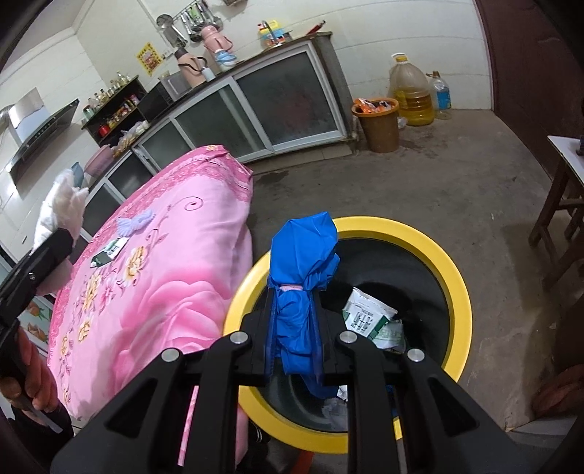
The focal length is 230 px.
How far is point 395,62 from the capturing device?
1.005 meters

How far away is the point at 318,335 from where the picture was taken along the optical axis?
0.081 m

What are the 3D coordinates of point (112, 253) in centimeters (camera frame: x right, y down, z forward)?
(-44.6, 4.2, 42.5)

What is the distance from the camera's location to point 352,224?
0.279m

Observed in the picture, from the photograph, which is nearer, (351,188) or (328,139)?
(351,188)

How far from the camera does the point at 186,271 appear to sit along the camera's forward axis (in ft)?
0.952

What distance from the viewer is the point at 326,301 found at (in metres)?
0.367

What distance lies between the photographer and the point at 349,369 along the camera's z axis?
64 mm

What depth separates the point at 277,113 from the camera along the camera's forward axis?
114.4 centimetres

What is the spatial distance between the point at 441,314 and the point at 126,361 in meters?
0.393

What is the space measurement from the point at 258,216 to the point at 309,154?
498mm

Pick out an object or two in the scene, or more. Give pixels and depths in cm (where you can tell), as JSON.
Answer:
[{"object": "green-and-white carton", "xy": [369, 314], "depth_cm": 33.1}, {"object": "pink band", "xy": [291, 288]}, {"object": "yellow-rimmed black bin", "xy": [453, 270], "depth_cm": 18.1}]

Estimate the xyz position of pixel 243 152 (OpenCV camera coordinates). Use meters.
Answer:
(-0.331, -0.570, 1.428)

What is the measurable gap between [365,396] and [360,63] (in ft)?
5.708

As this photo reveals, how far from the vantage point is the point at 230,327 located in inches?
9.78

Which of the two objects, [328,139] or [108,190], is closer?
[328,139]

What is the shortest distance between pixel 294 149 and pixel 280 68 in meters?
0.505

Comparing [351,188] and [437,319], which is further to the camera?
[351,188]
